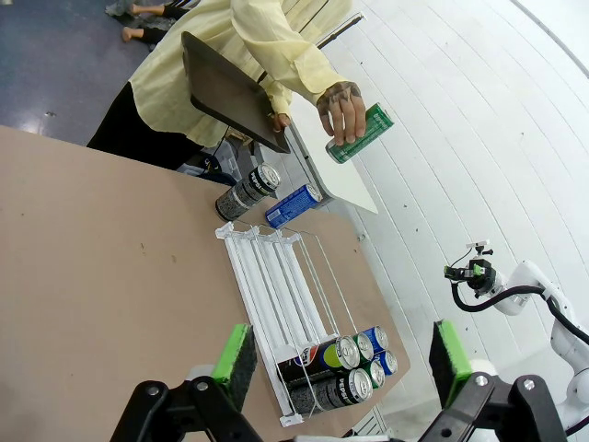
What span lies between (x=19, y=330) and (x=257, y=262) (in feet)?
1.510

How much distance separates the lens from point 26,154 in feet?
1.192

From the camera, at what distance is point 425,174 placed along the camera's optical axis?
1.985m

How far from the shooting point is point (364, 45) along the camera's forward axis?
95.51 inches

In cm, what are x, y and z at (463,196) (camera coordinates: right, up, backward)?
(102.0, 16.9, -182.2)

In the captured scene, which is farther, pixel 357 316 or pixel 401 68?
pixel 401 68

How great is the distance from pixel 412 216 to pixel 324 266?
1.289 metres

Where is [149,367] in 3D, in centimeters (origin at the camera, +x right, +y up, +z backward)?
(-18.8, -18.7, -38.1)

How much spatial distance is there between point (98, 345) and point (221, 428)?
356mm

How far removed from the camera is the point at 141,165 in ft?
1.800

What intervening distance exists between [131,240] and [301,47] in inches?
20.15

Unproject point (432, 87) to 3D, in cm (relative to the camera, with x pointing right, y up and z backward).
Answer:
(96.7, 95.4, -205.7)

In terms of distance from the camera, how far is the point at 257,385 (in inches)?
19.92

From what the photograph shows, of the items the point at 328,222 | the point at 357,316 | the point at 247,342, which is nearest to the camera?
the point at 247,342

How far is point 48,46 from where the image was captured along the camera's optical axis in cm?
146.5

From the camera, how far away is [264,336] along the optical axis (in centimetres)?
56.7

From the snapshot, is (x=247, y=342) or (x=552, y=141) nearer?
(x=247, y=342)

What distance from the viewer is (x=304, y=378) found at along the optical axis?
0.506 m

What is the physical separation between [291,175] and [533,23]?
2226 mm

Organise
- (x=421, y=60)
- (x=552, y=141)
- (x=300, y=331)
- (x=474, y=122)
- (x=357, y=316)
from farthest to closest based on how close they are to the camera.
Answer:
(x=421, y=60), (x=474, y=122), (x=552, y=141), (x=357, y=316), (x=300, y=331)

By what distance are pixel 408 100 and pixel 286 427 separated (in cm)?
220.5

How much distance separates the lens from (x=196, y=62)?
0.696 metres

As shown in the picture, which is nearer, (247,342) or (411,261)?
(247,342)
